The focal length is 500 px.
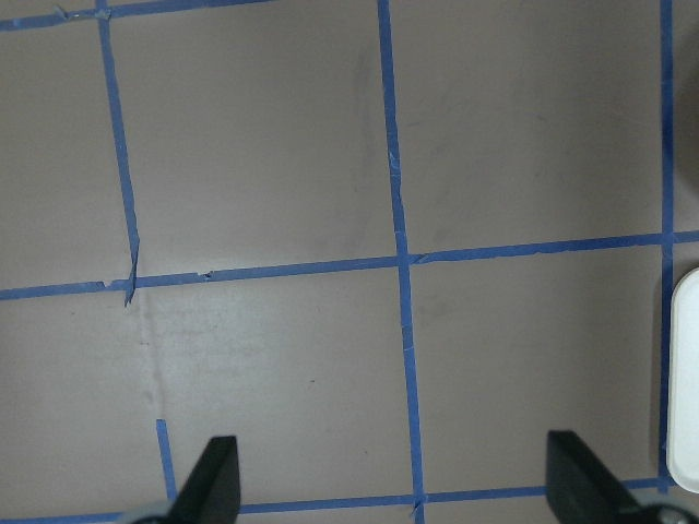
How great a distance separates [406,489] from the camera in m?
0.500

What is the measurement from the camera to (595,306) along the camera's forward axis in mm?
466

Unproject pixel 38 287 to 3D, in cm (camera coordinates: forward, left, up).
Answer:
(47.7, 30.1, -2.8)

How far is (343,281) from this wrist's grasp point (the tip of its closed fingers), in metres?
0.313

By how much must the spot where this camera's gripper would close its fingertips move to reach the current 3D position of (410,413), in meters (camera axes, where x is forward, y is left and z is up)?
(0.328, -0.041, -0.089)

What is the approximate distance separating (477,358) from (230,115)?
12.52 inches

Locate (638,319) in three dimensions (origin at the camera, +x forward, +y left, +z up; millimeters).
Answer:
(467, -262, -56)

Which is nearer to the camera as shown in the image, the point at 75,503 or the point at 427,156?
the point at 427,156

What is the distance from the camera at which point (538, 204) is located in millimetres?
453

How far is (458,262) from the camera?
463 millimetres

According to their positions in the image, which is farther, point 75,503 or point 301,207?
point 75,503

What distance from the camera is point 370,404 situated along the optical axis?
0.487 m

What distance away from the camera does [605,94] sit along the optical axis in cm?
43.7

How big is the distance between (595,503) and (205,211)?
1.340ft

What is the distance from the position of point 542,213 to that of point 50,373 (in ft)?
1.611

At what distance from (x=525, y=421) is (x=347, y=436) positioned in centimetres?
17.2

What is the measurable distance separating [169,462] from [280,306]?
0.647 ft

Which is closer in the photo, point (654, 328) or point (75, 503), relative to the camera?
point (654, 328)

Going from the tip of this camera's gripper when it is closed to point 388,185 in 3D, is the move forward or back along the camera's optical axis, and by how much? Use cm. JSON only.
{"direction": "forward", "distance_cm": 29.4}

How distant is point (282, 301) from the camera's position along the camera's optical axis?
1.553ft

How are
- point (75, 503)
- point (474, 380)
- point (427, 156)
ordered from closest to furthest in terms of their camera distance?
point (427, 156) < point (474, 380) < point (75, 503)

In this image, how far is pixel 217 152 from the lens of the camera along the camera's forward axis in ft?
1.487

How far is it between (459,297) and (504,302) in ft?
0.137

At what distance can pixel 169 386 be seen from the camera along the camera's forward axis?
489 mm

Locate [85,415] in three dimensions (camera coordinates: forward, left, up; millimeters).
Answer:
(496, 267, -155)

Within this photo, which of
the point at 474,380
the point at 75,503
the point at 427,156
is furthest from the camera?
the point at 75,503

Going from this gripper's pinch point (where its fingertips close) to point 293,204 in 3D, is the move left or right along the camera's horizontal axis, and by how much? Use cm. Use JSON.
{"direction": "left", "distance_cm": 6.8}
